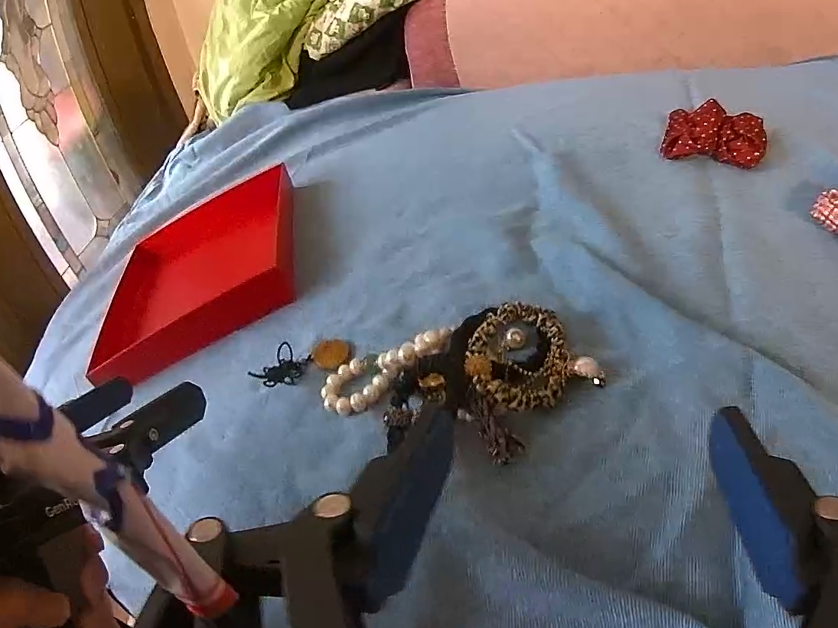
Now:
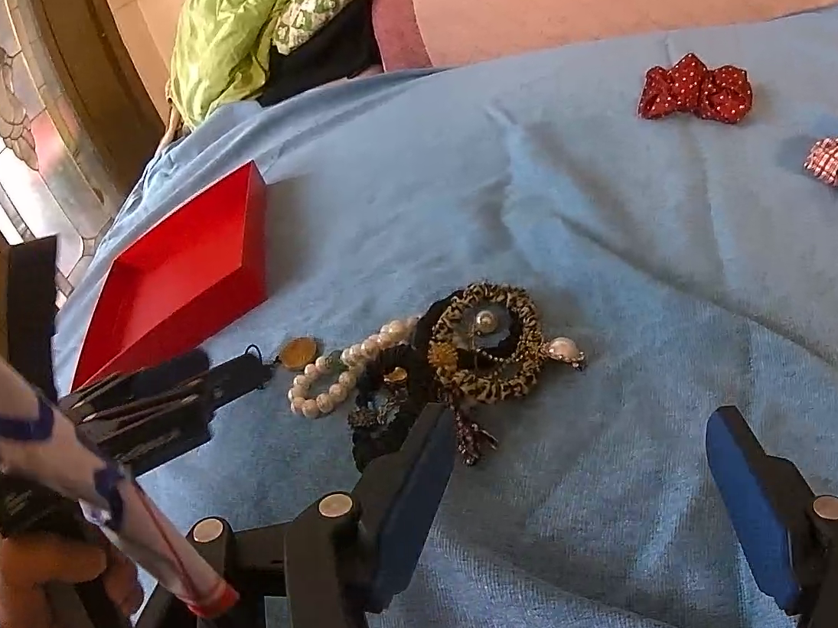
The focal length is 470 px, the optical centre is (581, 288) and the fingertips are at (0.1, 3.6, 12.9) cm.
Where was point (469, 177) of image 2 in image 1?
[494, 198]
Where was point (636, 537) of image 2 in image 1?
[646, 532]
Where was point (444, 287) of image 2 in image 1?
[474, 303]
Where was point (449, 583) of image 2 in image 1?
[478, 567]
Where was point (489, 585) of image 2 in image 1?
[514, 569]
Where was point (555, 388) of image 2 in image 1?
[578, 401]
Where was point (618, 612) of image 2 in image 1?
[629, 596]
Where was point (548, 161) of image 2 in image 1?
[573, 189]
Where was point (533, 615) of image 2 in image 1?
[552, 596]
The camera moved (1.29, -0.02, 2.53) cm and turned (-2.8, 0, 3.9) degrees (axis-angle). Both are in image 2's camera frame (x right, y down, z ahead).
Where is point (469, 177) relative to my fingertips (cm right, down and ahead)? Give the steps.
Match in image 1: (494, 198)
Lens distortion: too large to triangulate
Estimated depth ≈ 34.7 cm
Right of the camera ≈ -8.6 cm
Down from the camera ≈ -8.5 cm
From the fingertips = (right, down, depth) - fingertips = (-8.6, -8.5, 34.7) - (0.1, 3.6, 12.9) = (-8.7, -12.1, 21.8) cm
Between the fingers? no
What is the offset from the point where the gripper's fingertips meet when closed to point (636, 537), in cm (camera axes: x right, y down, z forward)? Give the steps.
Match in image 1: (646, 532)
Lens distortion: significant, but it mostly cancels in the depth
Without the rotation = (646, 532) rotated by (2.8, 0, -3.9) degrees = (660, 499)
Parallax in y = 499 - 537 = -38 px
Pixels from centre = 499 - 288 = 211 px
Depth = (focal length * move down - pixels from centre * move ahead) / parallax = (470 * (-0.02) - 211 * 2.53) / (-38) = (-9.4 - 533.83) / (-38) = -543.23 / (-38) = 14.3 cm
Right of the camera ≈ 1.9 cm
Down from the camera ≈ 8.5 cm
From the fingertips = (right, down, depth) - fingertips = (1.9, 8.5, 14.3) - (0.1, 3.6, 12.9) = (1.8, 4.9, 1.4) cm
Between the fingers? no
